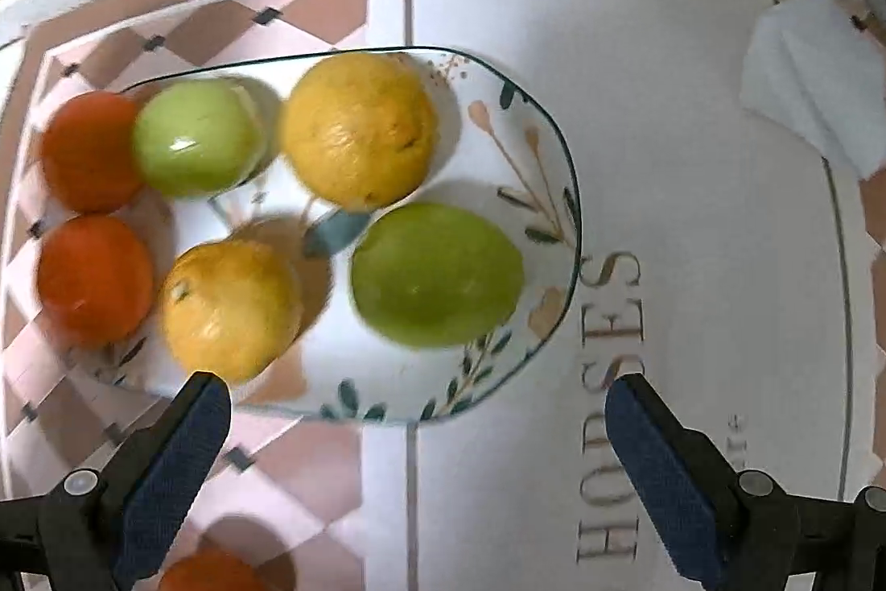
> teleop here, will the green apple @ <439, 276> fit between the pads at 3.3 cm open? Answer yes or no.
no
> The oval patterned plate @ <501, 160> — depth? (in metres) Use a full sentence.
In this image, the depth of the oval patterned plate @ <501, 160> is roughly 0.207 m.
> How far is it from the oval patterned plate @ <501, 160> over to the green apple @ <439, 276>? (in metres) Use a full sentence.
From the oval patterned plate @ <501, 160> to the green apple @ <439, 276> it is 0.072 m.
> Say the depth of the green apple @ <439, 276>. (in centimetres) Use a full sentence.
From the viewpoint of this photo, the green apple @ <439, 276> is 15.8 cm away.
